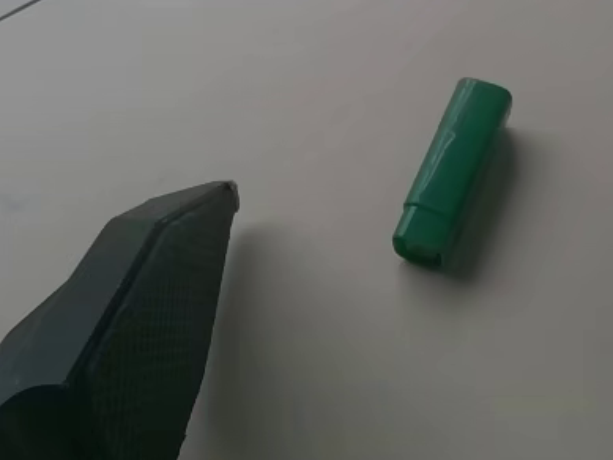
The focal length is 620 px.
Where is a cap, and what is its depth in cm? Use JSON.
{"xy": [451, 169], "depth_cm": 9.9}
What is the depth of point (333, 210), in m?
0.106
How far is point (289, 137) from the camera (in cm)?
11.3
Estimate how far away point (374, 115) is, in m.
0.115
